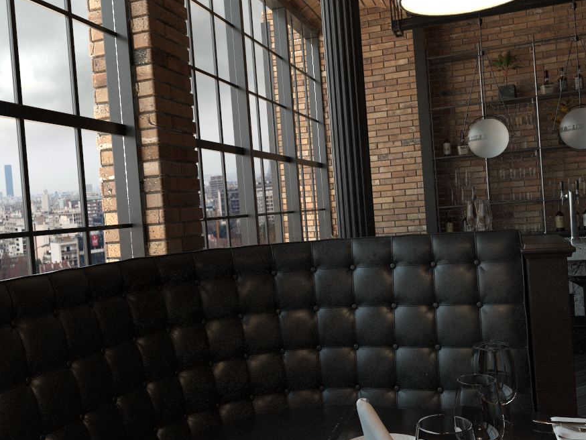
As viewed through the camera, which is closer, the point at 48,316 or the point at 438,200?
the point at 48,316

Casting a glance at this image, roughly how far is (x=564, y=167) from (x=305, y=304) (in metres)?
5.24

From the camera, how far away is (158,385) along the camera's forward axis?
2.27 metres

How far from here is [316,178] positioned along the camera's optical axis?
7052 millimetres

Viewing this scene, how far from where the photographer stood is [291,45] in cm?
649

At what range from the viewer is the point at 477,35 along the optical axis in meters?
7.07

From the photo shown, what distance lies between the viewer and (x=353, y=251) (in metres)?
2.68

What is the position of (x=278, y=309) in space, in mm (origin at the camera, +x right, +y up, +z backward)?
(-65, -401, -2660)

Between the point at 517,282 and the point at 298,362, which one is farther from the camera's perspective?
the point at 298,362

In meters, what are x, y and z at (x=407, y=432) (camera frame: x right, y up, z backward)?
(0.29, -0.55, -1.54)

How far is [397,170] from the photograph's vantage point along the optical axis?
702 cm

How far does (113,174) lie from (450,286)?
1.86 meters

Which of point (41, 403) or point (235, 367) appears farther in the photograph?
point (235, 367)

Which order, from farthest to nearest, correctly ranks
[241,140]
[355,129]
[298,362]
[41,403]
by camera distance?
[241,140]
[355,129]
[298,362]
[41,403]

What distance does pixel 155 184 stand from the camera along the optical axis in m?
3.31

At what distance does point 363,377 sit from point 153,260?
1023mm

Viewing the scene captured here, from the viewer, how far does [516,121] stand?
667 cm

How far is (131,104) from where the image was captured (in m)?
3.31

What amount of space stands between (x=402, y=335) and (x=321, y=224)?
462 cm

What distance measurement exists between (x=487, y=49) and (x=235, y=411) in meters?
5.56

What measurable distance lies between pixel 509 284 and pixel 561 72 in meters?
5.02

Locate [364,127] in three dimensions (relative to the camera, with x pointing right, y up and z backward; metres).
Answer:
(0.37, 0.49, -3.13)

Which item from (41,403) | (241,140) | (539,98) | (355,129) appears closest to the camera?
(41,403)
